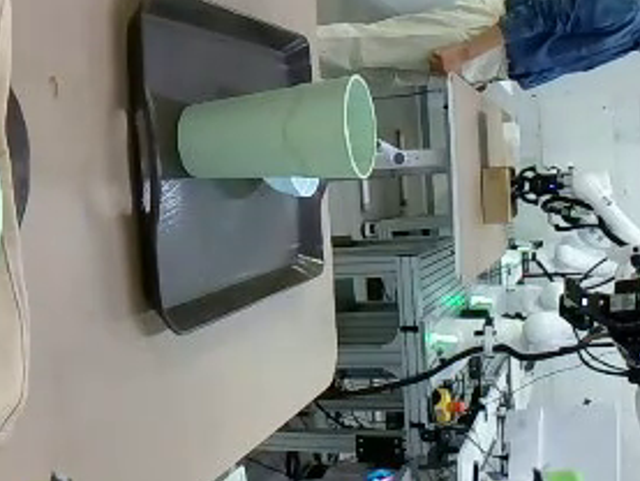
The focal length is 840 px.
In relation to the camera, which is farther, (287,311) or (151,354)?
(287,311)

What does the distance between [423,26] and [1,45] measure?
2.303 meters

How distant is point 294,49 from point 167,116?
1.022ft

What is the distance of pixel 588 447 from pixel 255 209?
77.66 inches

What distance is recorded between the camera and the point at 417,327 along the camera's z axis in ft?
7.979

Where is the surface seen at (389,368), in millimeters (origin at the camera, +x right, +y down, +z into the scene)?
(207, 385, 2490)

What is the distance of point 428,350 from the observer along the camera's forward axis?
2.461 meters

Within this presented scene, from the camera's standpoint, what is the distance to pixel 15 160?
47.7 cm

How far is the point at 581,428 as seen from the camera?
2.536 m

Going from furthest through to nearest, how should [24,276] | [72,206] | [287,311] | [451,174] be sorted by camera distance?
[451,174] → [287,311] → [72,206] → [24,276]

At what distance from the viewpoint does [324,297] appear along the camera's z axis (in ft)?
3.579

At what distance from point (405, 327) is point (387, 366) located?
0.144 m

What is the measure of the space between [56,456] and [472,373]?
2400 millimetres

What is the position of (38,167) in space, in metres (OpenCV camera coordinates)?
(-0.192, -0.050, 0.549)

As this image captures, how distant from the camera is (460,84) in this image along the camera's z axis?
8.392 feet

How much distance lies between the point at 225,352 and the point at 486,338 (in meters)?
2.004

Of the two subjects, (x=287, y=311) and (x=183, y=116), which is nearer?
(x=183, y=116)

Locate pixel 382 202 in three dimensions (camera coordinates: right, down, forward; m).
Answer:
(0.253, -0.156, 3.408)

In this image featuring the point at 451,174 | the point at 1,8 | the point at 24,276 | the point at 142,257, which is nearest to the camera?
the point at 1,8

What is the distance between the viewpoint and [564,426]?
100.94 inches

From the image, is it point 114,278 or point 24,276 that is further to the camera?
point 114,278

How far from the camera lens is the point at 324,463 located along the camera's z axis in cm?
336.7

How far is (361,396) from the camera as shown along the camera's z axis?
260.0 cm
